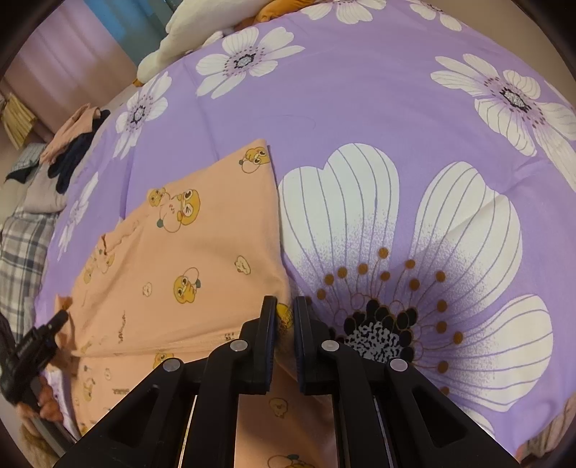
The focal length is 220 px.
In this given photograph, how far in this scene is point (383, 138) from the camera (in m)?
0.142

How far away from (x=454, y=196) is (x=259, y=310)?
13.5cm

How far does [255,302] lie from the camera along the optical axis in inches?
4.65

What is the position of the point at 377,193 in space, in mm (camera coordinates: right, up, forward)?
(56, 33, 127)

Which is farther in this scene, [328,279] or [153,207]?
[153,207]

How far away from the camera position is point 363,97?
0.171m

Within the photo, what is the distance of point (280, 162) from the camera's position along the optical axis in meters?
0.167

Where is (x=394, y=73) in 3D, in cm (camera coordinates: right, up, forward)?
(12.4, 20.1, 17.5)

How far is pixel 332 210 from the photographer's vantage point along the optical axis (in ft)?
0.435

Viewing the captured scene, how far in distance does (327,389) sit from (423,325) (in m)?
0.058

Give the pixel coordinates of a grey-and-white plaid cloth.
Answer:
(22,252)

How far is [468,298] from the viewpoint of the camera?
0.271 feet

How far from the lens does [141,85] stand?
609 millimetres

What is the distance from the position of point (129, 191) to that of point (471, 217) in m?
0.385

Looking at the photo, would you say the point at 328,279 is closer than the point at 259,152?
Yes

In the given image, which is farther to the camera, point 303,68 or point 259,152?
point 303,68

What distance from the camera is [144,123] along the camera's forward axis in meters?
0.373

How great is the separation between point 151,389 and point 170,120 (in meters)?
0.428
